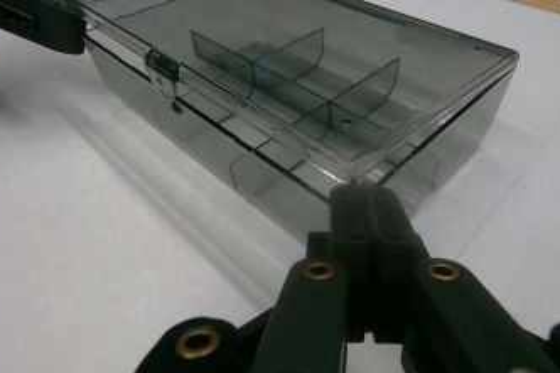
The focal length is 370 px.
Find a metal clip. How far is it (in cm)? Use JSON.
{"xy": [162, 66], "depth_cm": 14.5}
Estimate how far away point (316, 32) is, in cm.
22.7
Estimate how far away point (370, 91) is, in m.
0.203
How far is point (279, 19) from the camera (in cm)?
25.0
